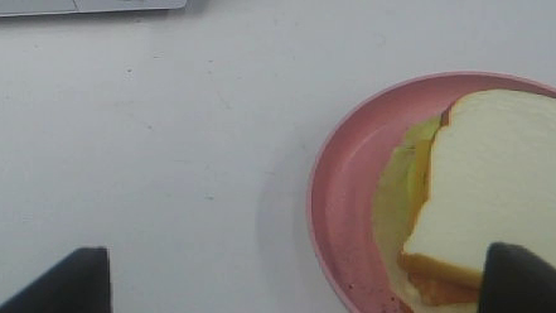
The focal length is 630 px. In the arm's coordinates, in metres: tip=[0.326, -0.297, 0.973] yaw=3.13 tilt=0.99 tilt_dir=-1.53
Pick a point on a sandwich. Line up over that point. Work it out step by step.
Sandwich: at (522, 191)
Where the gripper would land: below the image
Error right in the image ≈ 0.115 m
Error up in the image ≈ 0.129 m
Image right, in the arm's axes = (cos(yaw), sin(yaw)) = (cos(3.13), sin(3.13)) = (-1.000, 0.012)
Image up, in the arm's axes = (-sin(yaw), cos(yaw)) = (-0.012, -1.000)
Move = error right * image right + error up * image up = 0.115 * (-1.000, 0.012) + 0.129 * (-0.012, -1.000) = (-0.117, -0.128) m
Target = tip + move = (0.326, -0.297) + (-0.117, -0.128) = (0.209, -0.425) m
Distance to move = sqrt((-0.117)^2 + (-0.128)^2) = 0.173 m
Lined up already (within 0.02 m)? 0.173 >= 0.02, so no
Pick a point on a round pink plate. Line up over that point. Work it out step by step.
Round pink plate: at (346, 215)
Where the gripper would land: below the image
Error right in the image ≈ 0.019 m
Error up in the image ≈ 0.143 m
Image right, in the arm's axes = (cos(yaw), sin(yaw)) = (cos(3.13), sin(3.13)) = (-1.000, 0.012)
Image up, in the arm's axes = (-sin(yaw), cos(yaw)) = (-0.012, -1.000)
Move = error right * image right + error up * image up = 0.019 * (-1.000, 0.012) + 0.143 * (-0.012, -1.000) = (-0.021, -0.143) m
Target = tip + move = (0.326, -0.297) + (-0.021, -0.143) = (0.305, -0.440) m
Distance to move = sqrt((-0.021)^2 + (-0.143)^2) = 0.145 m
Lined up already (within 0.02 m)? 0.145 >= 0.02, so no
